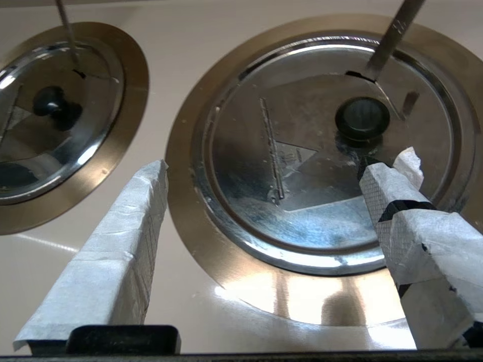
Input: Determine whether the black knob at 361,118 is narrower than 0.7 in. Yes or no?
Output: No.
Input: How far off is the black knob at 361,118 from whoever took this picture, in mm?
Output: 264
